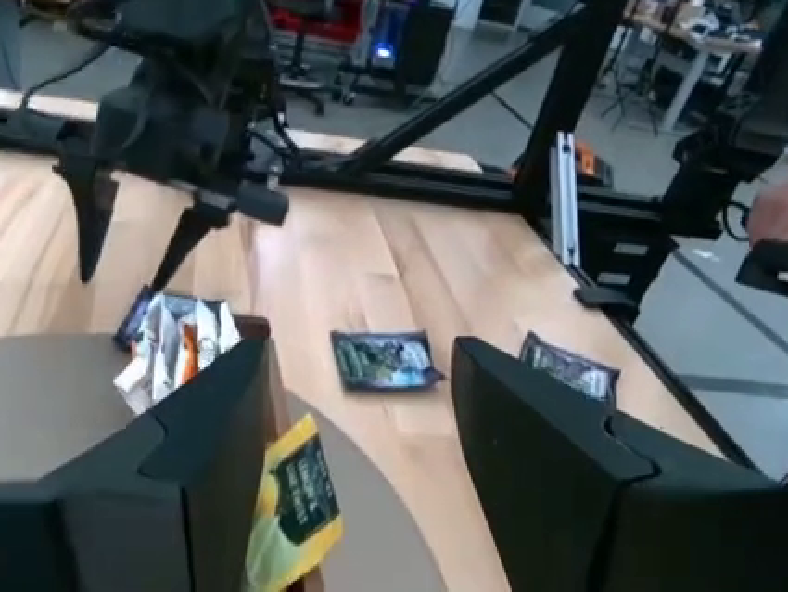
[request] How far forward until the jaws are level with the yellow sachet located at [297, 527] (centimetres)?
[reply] about 9.7 centimetres
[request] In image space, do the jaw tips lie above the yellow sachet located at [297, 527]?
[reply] yes
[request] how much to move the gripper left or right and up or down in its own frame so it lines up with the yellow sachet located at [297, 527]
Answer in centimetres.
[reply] 1.5 centimetres left / 13.0 centimetres down
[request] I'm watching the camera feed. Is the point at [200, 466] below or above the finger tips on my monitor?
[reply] below
